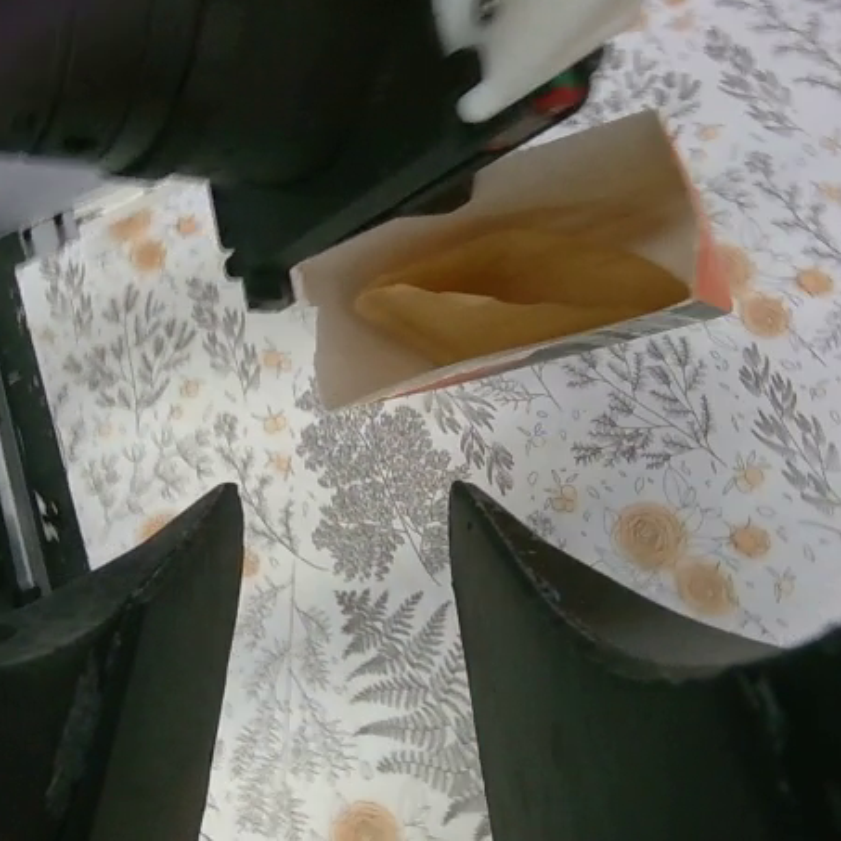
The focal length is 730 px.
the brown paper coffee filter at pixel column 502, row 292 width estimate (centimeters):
4.1
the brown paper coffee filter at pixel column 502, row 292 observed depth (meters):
0.268
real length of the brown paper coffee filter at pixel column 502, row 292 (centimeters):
9.9
